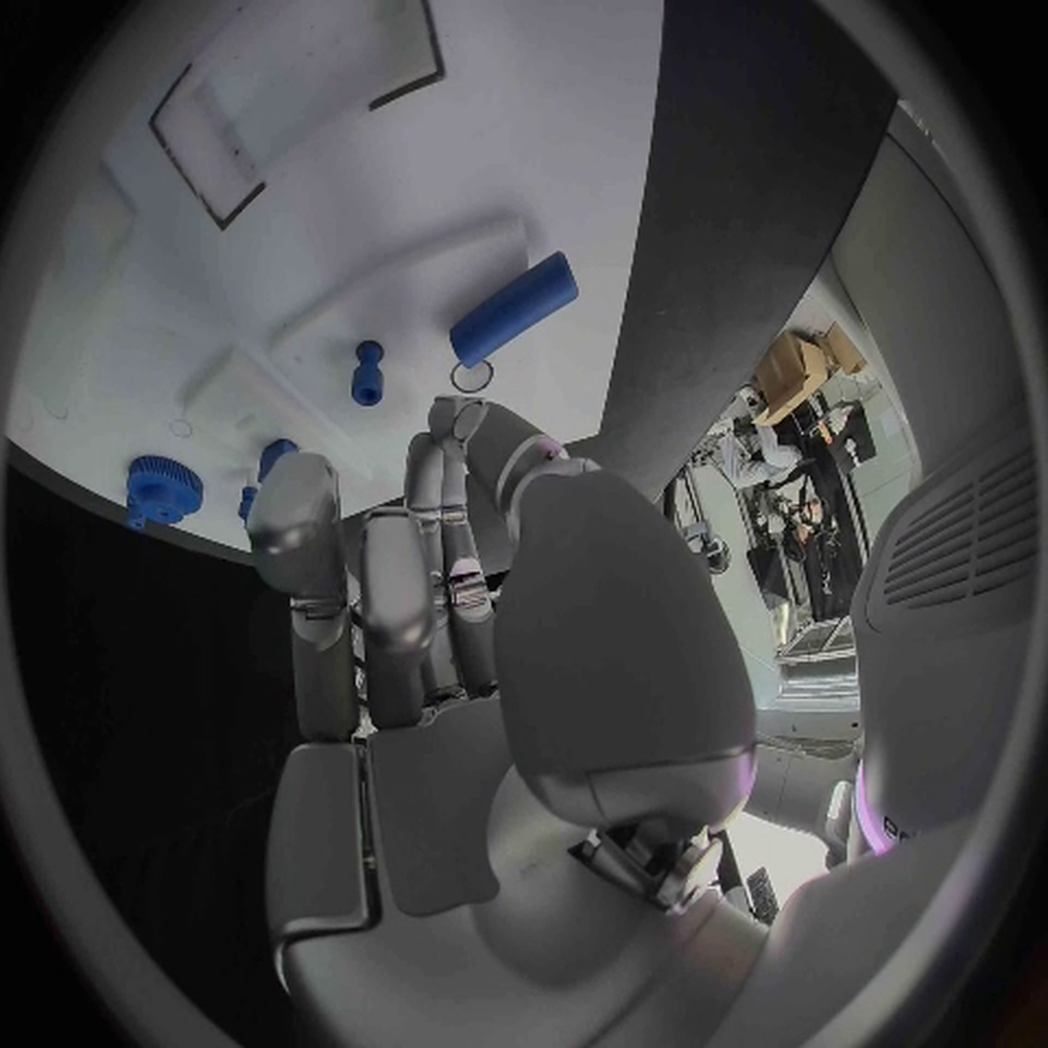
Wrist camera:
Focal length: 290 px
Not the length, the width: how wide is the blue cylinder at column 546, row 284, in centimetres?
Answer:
about 1.6 cm
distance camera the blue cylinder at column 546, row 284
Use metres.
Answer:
about 0.093 m
